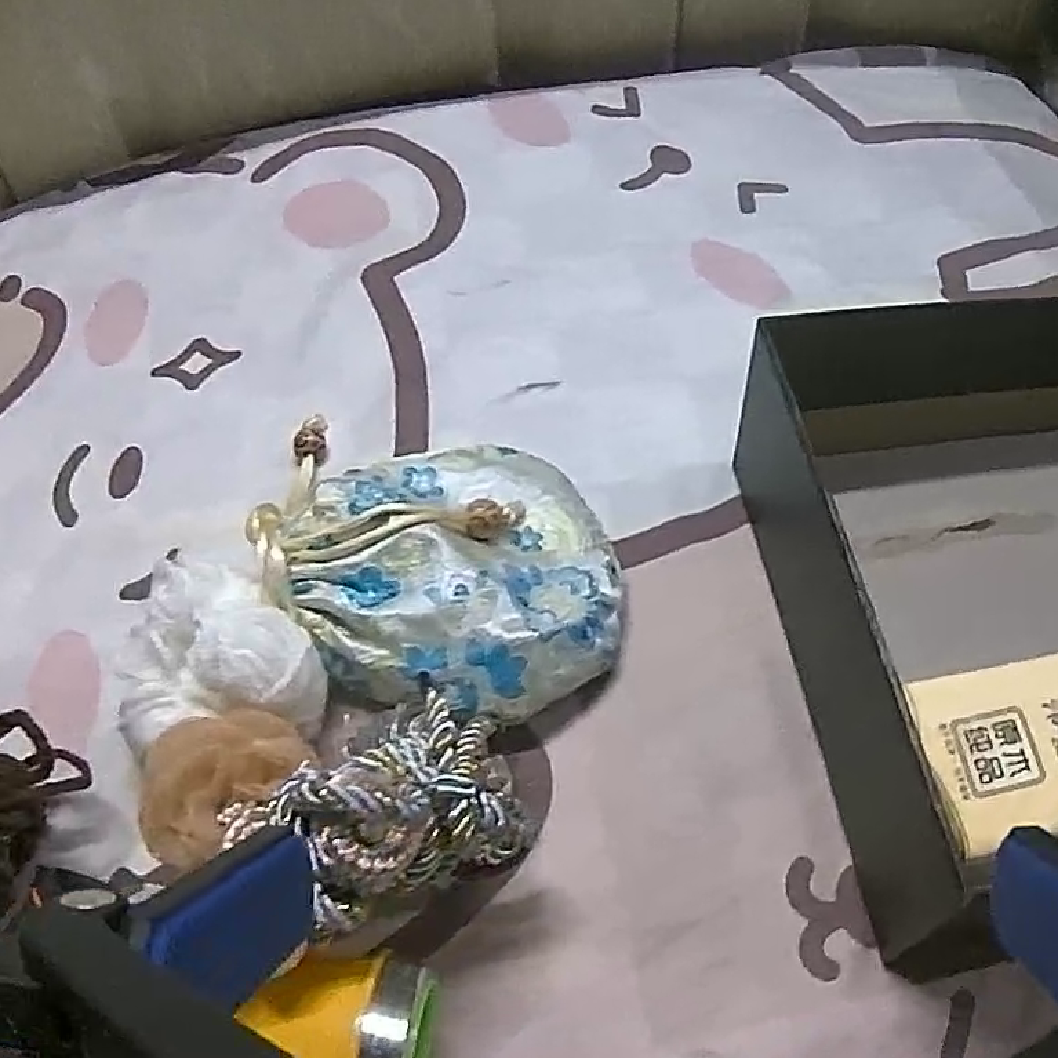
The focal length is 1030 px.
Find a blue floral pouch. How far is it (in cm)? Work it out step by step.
Location: (458, 570)
Edge pixels: (257, 549), (620, 601)
Span in pixels = √((620 - 257)² + (601 - 549)²) = 367 px
Actual span ≈ 10.7 cm
Distance from the camera = focal length · actual span / span in pixels = 1030 · 10.7 / 367 = 30.0 cm
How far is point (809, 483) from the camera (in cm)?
26.7
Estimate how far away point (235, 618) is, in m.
0.258
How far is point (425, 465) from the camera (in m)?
0.318
